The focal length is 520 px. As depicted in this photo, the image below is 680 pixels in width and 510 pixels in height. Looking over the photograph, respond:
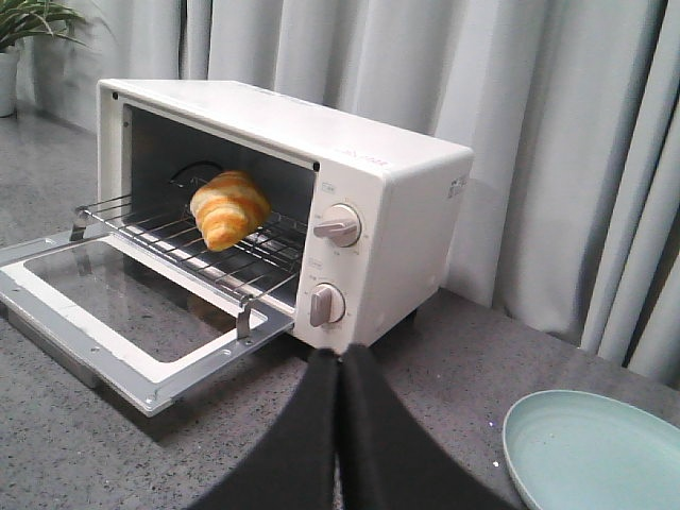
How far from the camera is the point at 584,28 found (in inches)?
22.40

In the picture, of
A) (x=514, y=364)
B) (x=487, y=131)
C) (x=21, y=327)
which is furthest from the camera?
(x=487, y=131)

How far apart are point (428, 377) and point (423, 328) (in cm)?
9.2

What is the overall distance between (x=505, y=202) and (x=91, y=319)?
477mm

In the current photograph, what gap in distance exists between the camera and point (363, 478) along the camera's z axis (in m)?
0.067

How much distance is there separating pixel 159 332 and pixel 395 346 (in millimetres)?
241

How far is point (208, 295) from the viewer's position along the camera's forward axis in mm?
515

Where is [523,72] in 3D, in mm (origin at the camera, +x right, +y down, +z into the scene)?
(208, -198, 607)

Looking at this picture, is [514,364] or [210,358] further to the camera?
[514,364]

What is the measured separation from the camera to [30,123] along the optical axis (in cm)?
106.6

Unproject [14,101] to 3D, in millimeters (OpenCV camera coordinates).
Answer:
(-665, -287, 1058)

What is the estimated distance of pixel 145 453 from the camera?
374 millimetres

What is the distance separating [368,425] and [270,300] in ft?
1.454

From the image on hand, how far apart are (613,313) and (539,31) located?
332mm

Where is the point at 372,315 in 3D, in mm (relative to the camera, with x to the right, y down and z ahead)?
(26, 65, 472)

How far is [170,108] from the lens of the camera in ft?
1.654

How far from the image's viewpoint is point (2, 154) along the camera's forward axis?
0.877 meters

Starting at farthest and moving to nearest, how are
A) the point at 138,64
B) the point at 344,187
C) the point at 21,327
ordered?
the point at 138,64, the point at 21,327, the point at 344,187

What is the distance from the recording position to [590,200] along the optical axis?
0.598 meters

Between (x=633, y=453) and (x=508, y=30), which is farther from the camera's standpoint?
(x=508, y=30)

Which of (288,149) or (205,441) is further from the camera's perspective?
(288,149)

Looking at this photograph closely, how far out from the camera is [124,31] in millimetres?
931

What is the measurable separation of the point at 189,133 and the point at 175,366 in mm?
332
